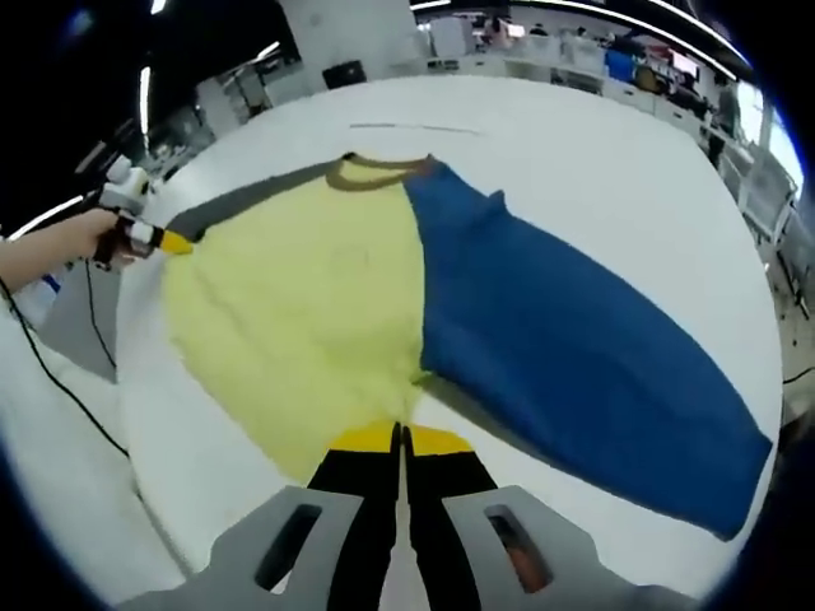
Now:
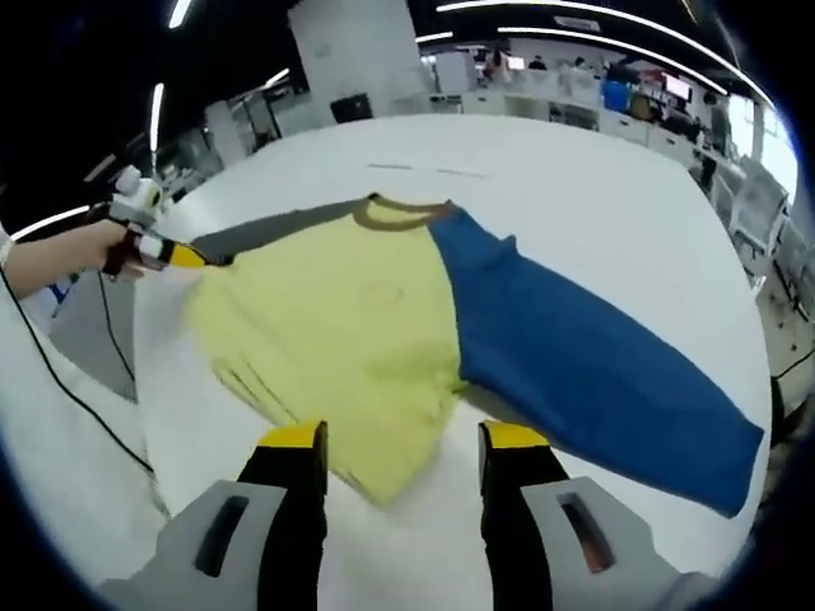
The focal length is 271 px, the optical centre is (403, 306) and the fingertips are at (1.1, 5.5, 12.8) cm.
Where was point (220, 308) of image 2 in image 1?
[189, 285]
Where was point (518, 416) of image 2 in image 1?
[487, 413]
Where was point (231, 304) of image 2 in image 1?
[199, 279]
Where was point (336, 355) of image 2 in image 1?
[293, 331]
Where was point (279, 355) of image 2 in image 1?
[236, 333]
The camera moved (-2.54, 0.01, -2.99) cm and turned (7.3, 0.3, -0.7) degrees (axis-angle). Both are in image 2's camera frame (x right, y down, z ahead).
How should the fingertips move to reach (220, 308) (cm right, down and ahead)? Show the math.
Match in image 1: (189, 285)
Lens distortion: too large to triangulate
Estimated depth ≈ 26.4 cm
Right of the camera ≈ -21.3 cm
Down from the camera ≈ 0.2 cm
From the fingertips = (right, down, depth) - fingertips = (-21.3, 0.2, 26.4) - (1.1, 5.5, 12.8) = (-22.4, -5.3, 13.6) cm
Would closing now pinch that exact spot? no
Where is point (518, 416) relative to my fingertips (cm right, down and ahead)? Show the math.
Match in image 1: (487, 413)
Lens distortion: too large to triangulate
Estimated depth ≈ 14.2 cm
Right of the camera ≈ 6.9 cm
Down from the camera ≈ 6.6 cm
From the fingertips = (right, down, depth) - fingertips = (6.9, 6.6, 14.2) - (1.1, 5.5, 12.8) = (5.8, 1.1, 1.4) cm
Would closing now pinch that exact spot? no
